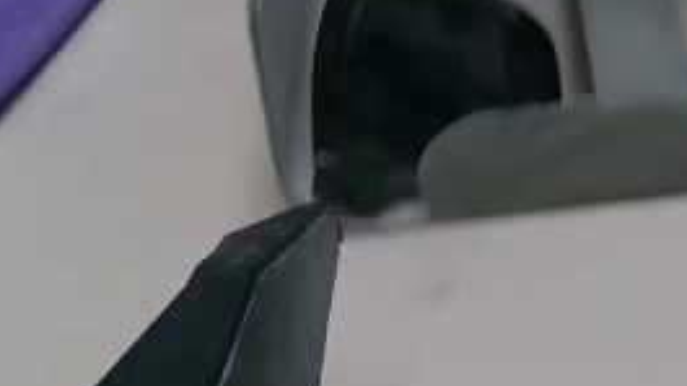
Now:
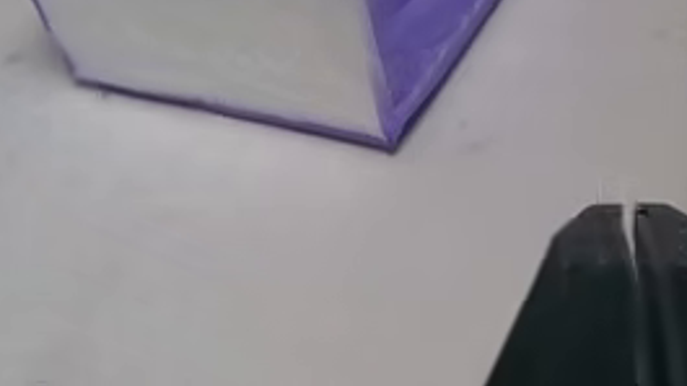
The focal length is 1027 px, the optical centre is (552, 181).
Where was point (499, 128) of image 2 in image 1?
[89, 94]
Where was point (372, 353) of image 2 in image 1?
out of view
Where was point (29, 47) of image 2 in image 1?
out of view
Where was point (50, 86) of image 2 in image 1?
out of view
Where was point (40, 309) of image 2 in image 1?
out of view
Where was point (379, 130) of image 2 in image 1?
out of view
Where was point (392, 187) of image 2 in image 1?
out of view
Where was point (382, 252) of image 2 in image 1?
out of view
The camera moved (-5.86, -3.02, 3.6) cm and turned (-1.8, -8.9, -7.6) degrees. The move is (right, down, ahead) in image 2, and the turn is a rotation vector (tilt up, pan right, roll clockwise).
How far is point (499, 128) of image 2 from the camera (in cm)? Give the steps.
In image 1: (89, 94)
Lens distortion: small
With the camera's turn undone = (89, 94) rotated by (1.8, 8.9, 7.6) degrees = (284, 20)
Shift in x = 284 - 499 = -215 px
Pixels from centre = 284 - 552 = -268 px
Depth = (focal length * move right - pixels from centre * move ahead) / shift = (1027 * (-5.86) - (-268) * 3.6) / (-215) = (-6018.22 - (-964.8)) / (-215) = -5053.42 / (-215) = 23.5 cm
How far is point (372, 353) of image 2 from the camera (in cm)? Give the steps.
In image 1: out of view, so can't triangulate
Estimated depth: about 18.9 cm
